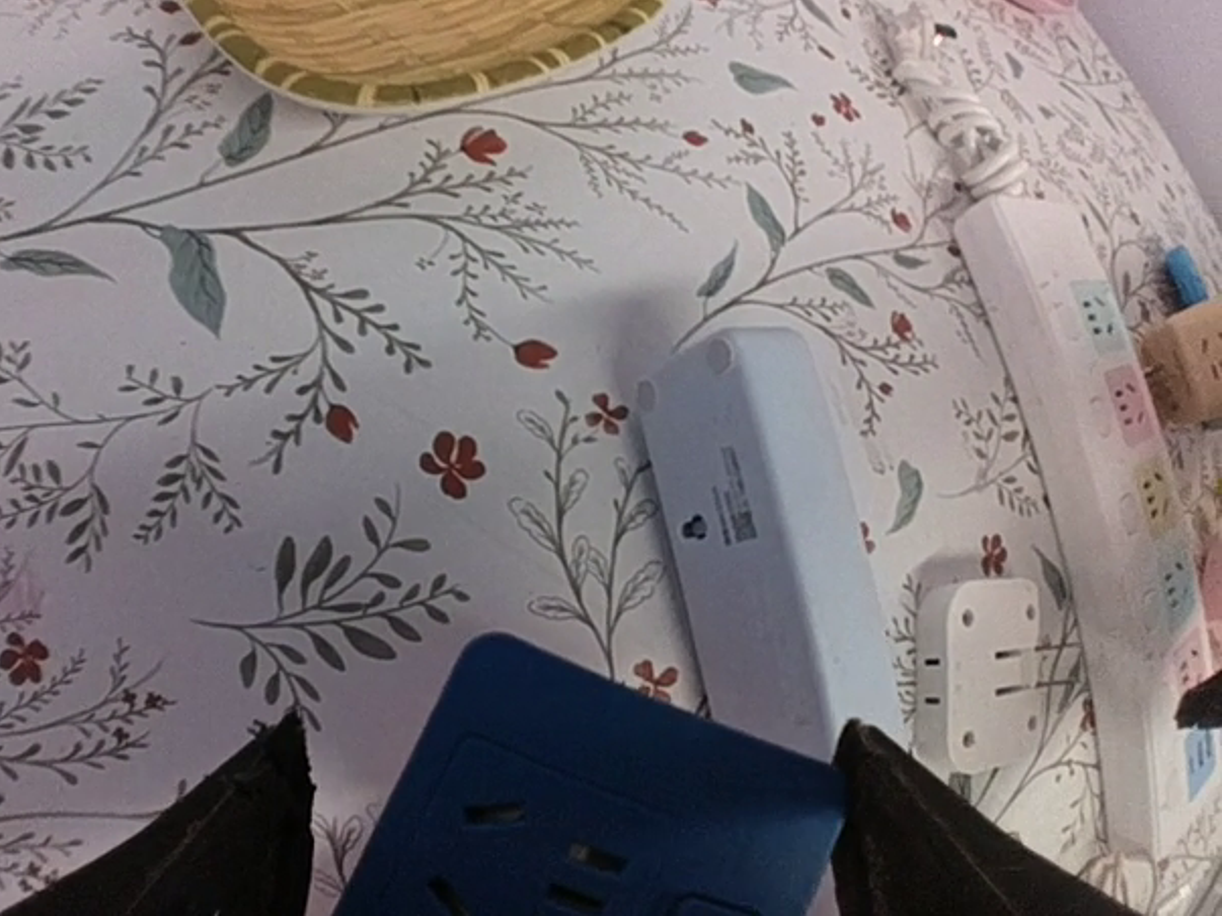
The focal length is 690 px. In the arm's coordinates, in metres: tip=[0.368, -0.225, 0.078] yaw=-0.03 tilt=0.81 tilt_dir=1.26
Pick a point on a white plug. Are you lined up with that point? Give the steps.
White plug: at (975, 627)
Where the gripper would land if lowered vertically: (569, 770)
Gap right in the image ≈ 0.155 m
Gap up in the image ≈ 0.017 m
Image right, in the arm's axes = (cos(yaw), sin(yaw)) = (cos(-0.03), sin(-0.03)) = (1.000, -0.030)
Image up, in the arm's axes = (-sin(yaw), cos(yaw)) = (0.030, 1.000)
Move = gap right · image right + gap up · image up = 0.155 · (1.000, -0.030) + 0.017 · (0.030, 1.000) = (0.156, 0.012) m
New position = tip + move = (0.368, -0.225) + (0.156, 0.012) = (0.524, -0.213) m
Distance to move = √(0.156² + 0.012²) = 0.156 m
Lined up (within 0.02 m)? 0.156 ≥ 0.02, so no
